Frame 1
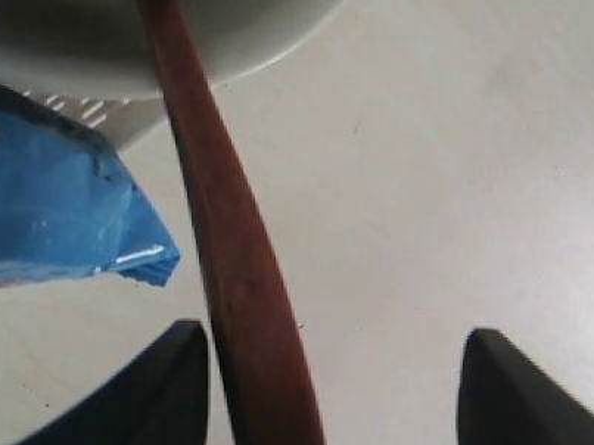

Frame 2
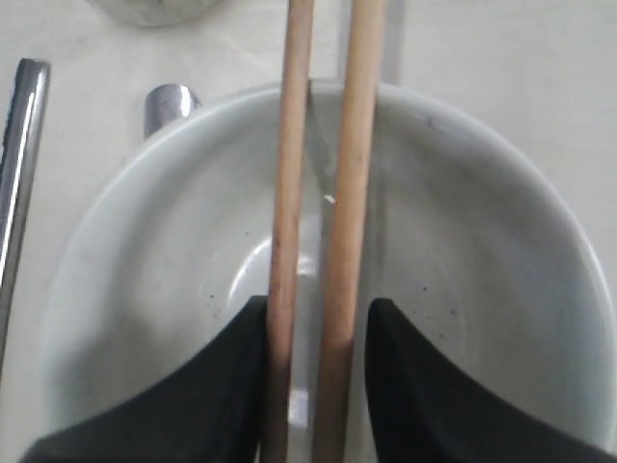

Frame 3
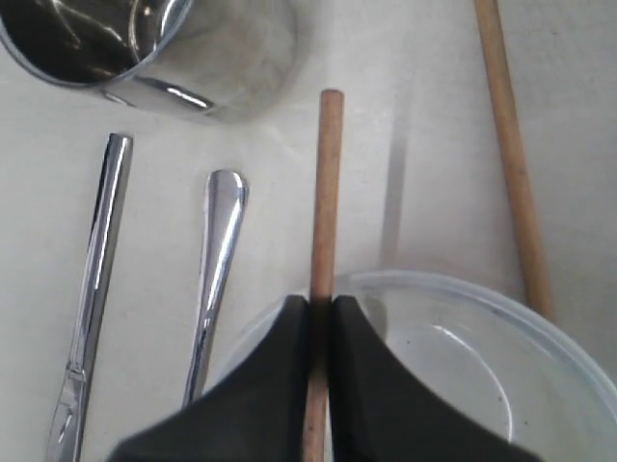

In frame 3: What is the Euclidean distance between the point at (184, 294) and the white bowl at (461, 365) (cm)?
~11.9 cm

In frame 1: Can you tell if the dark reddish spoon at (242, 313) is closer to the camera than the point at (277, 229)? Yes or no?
Yes

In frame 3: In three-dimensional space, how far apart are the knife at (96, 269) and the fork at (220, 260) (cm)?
~5.9 cm

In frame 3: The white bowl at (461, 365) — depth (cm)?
~17.8 cm

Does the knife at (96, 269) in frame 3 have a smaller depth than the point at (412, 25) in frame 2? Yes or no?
No

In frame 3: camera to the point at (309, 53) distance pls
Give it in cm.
~19.0 cm

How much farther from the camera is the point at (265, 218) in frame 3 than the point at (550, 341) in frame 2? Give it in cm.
8.5 cm

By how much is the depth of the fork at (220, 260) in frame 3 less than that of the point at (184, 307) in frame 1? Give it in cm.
8.4 cm

